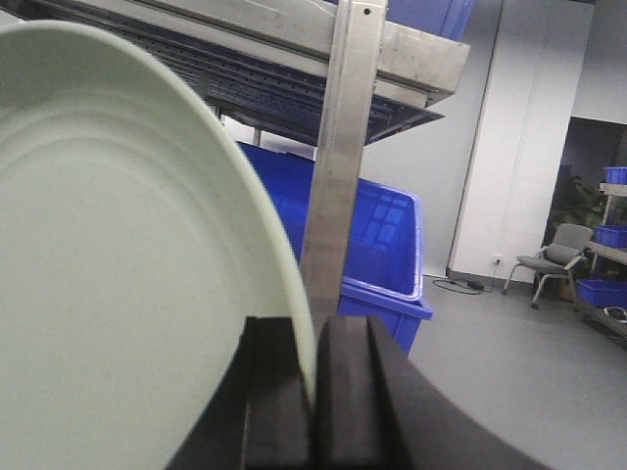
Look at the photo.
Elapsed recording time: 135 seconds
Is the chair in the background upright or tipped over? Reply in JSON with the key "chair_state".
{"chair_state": "upright"}

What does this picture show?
A large, pale, rounded object fills the left foreground in front of dark gripper fingers, with metal shelving, blue plastic bins and a grey floor behind.

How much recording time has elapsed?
135 seconds of recording time have elapsed.

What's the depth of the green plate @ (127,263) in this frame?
Roughly 15.7cm.

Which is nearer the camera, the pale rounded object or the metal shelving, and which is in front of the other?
The pale rounded object is nearer and sits in front of the metal shelving.

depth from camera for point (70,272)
Roughly 16.3cm.

